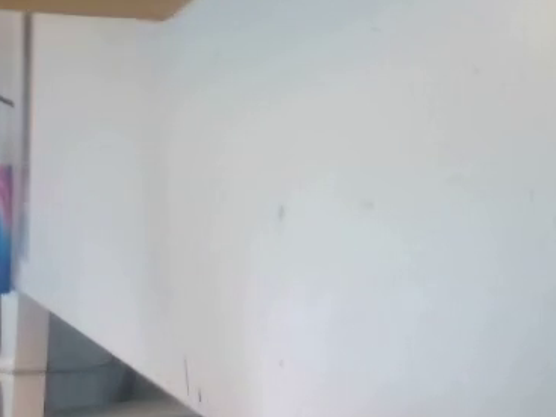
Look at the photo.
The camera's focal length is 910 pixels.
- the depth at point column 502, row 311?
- approximately 33.0 centimetres
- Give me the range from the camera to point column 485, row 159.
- approximately 33.7 centimetres
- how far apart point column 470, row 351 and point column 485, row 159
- approximately 7.3 centimetres
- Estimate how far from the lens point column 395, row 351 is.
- approximately 38.4 centimetres
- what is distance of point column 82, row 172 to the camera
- approximately 73.9 centimetres
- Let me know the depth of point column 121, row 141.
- approximately 66.3 centimetres
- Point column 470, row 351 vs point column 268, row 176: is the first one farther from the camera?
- no
